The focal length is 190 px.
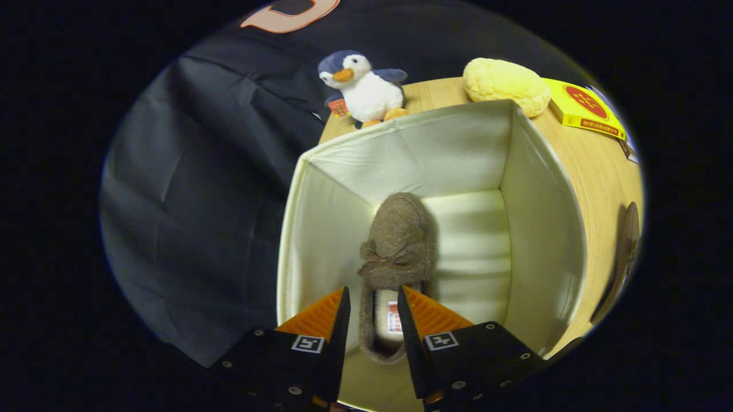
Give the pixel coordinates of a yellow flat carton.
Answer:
(587, 109)

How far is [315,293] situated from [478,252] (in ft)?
0.647

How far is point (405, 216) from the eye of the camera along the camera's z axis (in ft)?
0.674

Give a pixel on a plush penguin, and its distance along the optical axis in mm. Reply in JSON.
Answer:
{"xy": [366, 88], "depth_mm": 278}

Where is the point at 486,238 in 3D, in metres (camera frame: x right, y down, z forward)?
(0.145, 0.037, 0.208)

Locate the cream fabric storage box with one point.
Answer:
(538, 229)

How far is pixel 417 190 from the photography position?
22.9cm

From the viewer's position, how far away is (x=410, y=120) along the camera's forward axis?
0.382ft

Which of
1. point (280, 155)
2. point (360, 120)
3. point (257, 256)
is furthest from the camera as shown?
point (280, 155)

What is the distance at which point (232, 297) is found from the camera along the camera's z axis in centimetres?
44.7

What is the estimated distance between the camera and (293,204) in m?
0.154

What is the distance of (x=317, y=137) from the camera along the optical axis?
73.0cm

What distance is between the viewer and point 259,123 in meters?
0.542

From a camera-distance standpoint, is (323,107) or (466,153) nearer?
(466,153)

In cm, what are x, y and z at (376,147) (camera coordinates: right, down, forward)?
(0.3, -6.3, 14.8)

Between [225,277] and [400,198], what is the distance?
628mm

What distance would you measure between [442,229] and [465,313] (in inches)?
5.45

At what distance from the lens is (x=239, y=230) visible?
532 mm

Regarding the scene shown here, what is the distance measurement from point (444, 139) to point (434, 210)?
0.447 ft

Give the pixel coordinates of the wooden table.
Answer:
[590, 166]

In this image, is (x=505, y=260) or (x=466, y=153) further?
(x=505, y=260)
